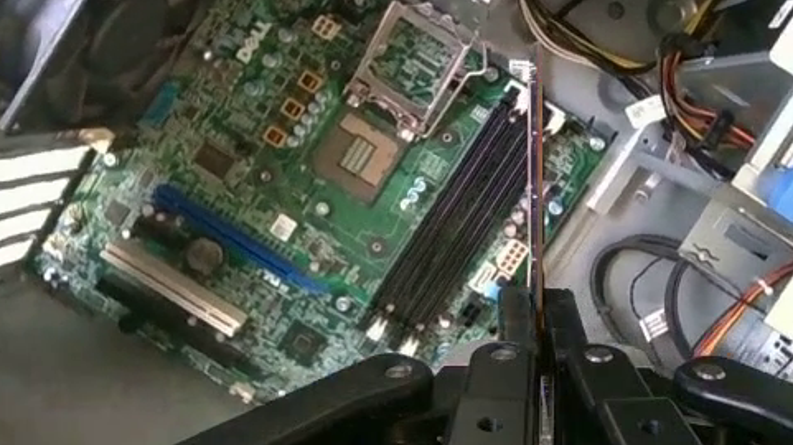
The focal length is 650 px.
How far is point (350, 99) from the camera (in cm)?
36.6
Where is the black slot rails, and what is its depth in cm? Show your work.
Pixel: (454, 215)
Endpoints: (430, 209), (483, 243)
Apparent size = √((483 - 430)² + (243 - 209)²) = 63 px
Actual size ≈ 3.5 cm
Distance from the camera = focal length · actual size / apparent size = 650 · 3.5 / 63 = 36.1 cm
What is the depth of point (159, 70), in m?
0.307
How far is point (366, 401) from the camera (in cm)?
10.0
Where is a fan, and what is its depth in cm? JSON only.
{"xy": [103, 37], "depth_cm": 25.1}
